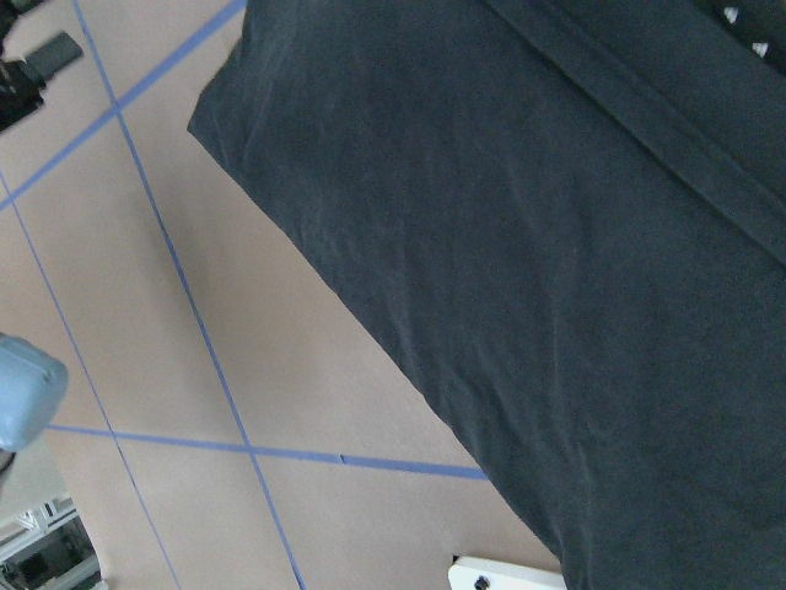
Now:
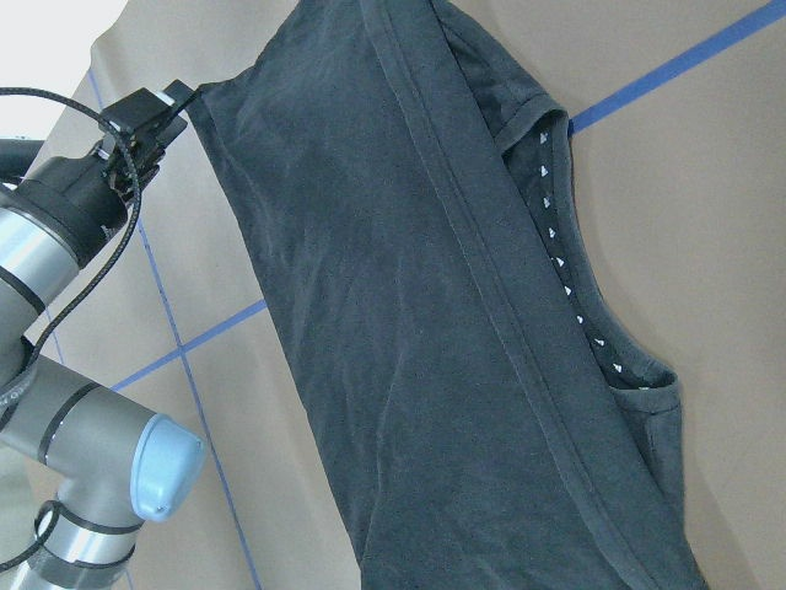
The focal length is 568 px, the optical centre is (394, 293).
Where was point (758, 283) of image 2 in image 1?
out of view
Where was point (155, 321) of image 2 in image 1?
[83, 75]
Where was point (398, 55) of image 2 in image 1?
out of view
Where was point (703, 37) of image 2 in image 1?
out of view
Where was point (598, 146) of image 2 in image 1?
out of view
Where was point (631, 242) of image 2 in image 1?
out of view
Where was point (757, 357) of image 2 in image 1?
out of view
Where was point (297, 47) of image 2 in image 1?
out of view
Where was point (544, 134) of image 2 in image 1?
out of view
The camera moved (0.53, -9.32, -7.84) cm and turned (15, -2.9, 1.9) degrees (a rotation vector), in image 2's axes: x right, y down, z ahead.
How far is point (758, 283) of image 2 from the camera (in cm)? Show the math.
Same point in image 1: out of view, so can't triangulate
Depth ~ 30.2 cm
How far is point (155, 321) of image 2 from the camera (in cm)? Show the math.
Same point in image 1: (83, 75)
Lens distortion: small
Without the rotation = (83, 75) rotated by (-15, 2.9, -1.9) degrees = (132, 245)
Parallax in y = 245 - 321 = -76 px
Pixels from centre = 245 - 293 = -48 px
Depth = (focal length * move down - pixels from centre * move ahead) / parallax = (568 * (-9.32) - (-48) * (-7.84)) / (-76) = (-5293.76 - 376.32) / (-76) = -5670.08 / (-76) = 74.6 cm
